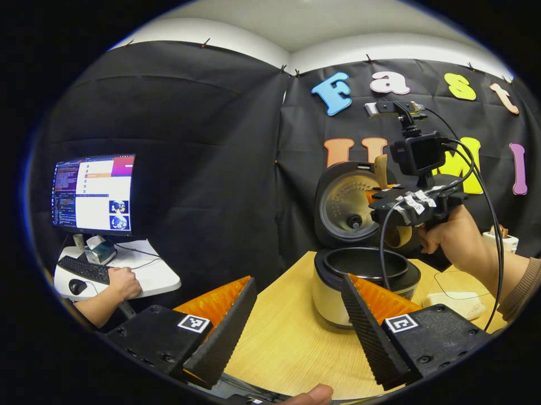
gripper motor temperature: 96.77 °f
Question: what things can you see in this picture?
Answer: there's a cooker on a wooden table, a monitor, a keyboard, a mouse, black curtains, colorful letters, gripper jaws, a handheld device with cables and some people's hands.

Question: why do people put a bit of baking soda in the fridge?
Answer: it helps soak up bad smells.

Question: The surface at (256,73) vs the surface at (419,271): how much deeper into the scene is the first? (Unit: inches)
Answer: 23.2

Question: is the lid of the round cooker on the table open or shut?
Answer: the lid is open.

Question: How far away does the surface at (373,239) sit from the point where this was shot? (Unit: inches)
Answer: 16.3

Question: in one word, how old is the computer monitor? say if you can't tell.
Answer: unknown

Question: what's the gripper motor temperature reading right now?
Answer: the gripper motor temperature reads 96.77 °f.

